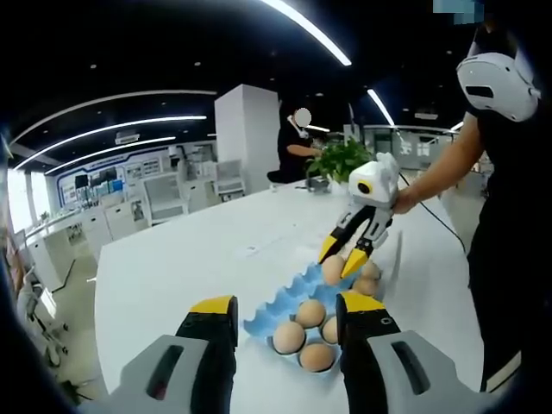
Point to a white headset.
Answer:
[498, 82]

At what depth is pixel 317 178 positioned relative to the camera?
113.1cm

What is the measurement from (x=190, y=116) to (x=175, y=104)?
0.91 meters

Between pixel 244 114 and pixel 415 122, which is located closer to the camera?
pixel 244 114

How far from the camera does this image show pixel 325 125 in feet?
15.97

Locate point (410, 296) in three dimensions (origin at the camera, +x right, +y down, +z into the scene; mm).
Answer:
(242, 161, 254)

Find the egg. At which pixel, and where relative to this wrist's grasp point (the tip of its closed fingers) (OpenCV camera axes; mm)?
[333,270], offset (77, 37, 128)

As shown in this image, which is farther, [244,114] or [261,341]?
[244,114]

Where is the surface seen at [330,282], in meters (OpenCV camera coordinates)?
(0.072, 0.106, 0.251)

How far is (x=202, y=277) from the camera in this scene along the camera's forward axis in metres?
0.38

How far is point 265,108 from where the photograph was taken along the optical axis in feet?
11.09

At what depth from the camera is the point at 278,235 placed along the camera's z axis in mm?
585

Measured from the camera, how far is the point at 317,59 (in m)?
2.48

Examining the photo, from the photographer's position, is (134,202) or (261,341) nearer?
(261,341)

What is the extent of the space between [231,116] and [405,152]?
17.475 ft

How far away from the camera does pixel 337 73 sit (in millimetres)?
2890

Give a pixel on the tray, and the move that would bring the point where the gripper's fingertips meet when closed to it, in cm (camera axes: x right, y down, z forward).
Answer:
[278,302], offset (-0.4, 9.6, 14.3)

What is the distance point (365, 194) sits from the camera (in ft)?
0.89

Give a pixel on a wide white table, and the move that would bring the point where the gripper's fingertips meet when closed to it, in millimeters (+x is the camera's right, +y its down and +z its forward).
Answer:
(190, 259), offset (-258, 86, 334)

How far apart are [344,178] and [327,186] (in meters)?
0.25

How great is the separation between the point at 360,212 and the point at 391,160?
104mm

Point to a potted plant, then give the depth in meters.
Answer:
(341, 162), 0.883 meters
